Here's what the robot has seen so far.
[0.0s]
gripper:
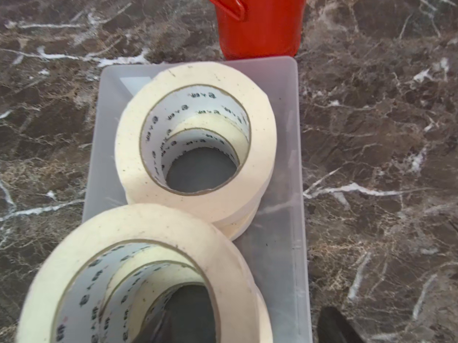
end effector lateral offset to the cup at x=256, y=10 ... right by 0.5 inches
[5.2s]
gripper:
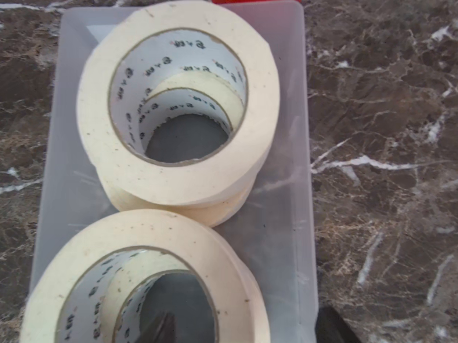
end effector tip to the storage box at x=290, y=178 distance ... 5.2 inches
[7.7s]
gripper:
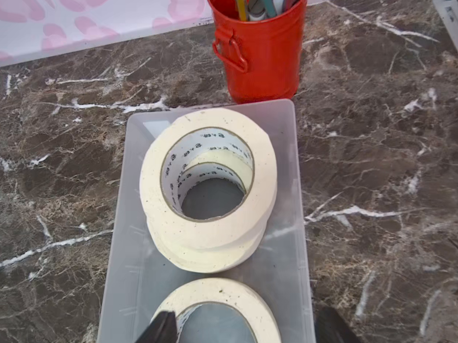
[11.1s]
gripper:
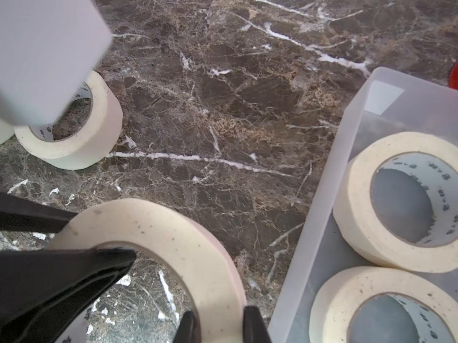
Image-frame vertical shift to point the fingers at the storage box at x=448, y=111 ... up
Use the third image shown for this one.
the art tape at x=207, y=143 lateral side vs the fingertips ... left
